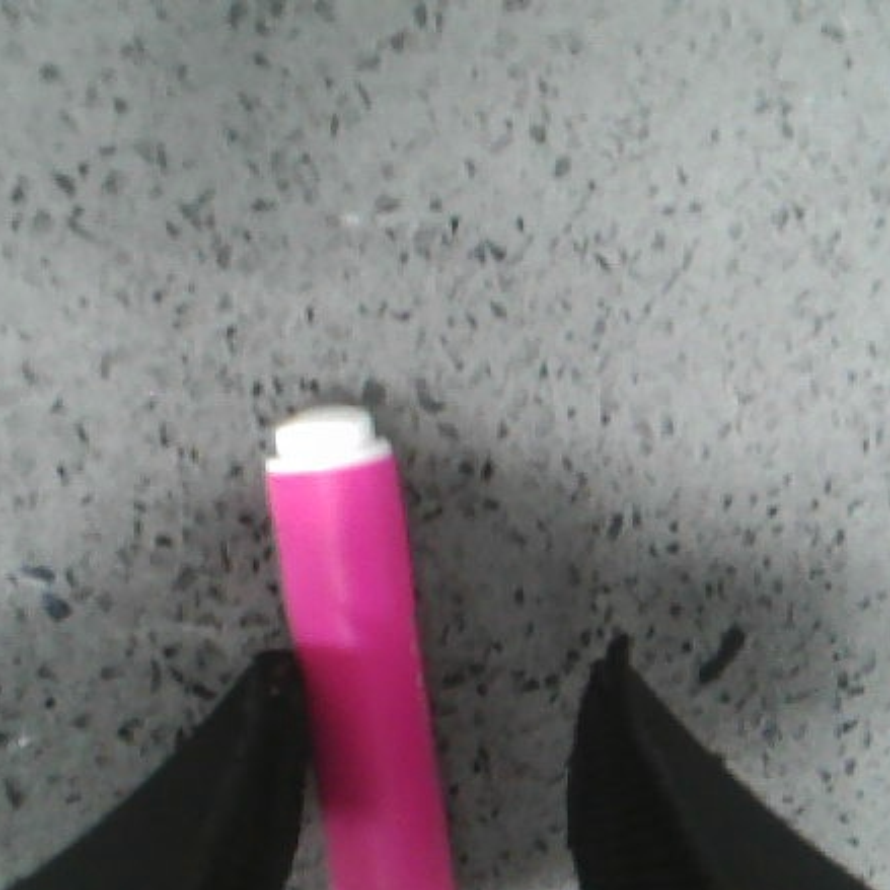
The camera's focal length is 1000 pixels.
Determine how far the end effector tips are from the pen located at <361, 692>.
1.2 centimetres
